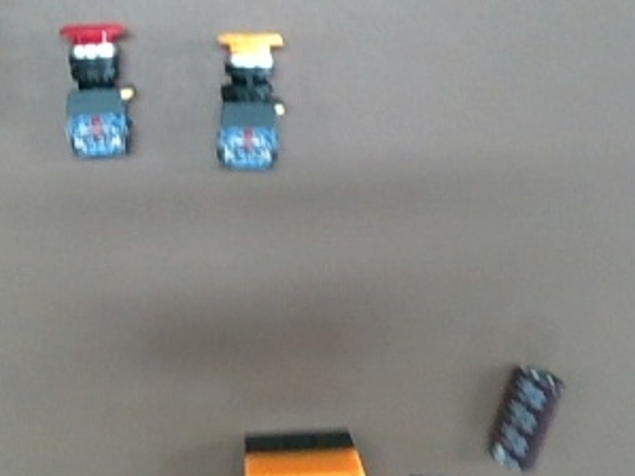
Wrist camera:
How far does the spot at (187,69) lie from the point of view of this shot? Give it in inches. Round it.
Close to 20 inches.
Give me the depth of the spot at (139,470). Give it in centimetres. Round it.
Close to 55 centimetres.
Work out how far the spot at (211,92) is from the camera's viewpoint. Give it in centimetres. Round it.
50 centimetres from the camera.
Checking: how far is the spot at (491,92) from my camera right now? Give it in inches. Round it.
It's about 21 inches away.
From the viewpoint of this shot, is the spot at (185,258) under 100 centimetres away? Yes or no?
yes
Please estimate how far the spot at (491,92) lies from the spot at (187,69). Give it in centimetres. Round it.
My estimate is 19 centimetres.
